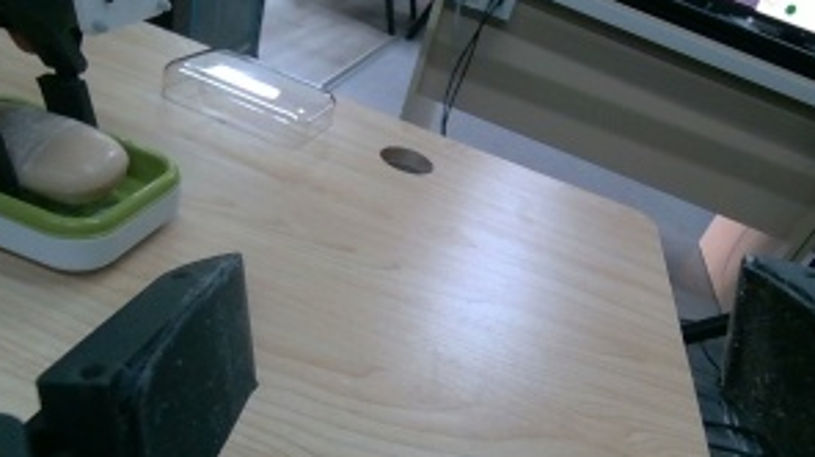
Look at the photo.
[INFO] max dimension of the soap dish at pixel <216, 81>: 0.133 m
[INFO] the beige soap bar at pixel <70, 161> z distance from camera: 0.304 m
